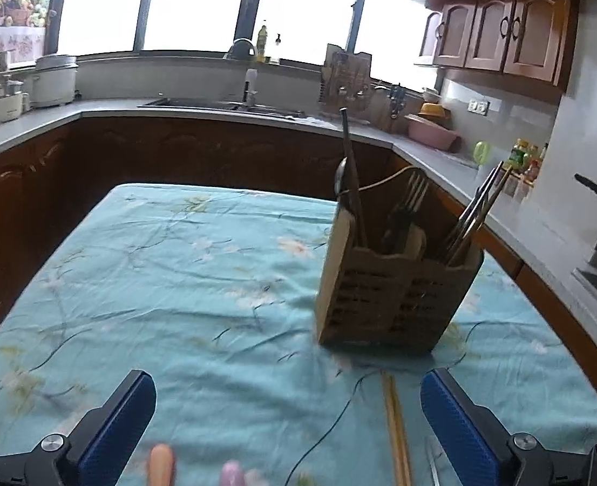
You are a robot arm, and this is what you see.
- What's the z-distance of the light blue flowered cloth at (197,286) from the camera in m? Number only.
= 0.378
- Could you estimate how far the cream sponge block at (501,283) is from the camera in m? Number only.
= no cream sponge block in this image
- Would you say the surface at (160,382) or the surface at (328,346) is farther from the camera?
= surface at (328,346)
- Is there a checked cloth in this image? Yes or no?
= no
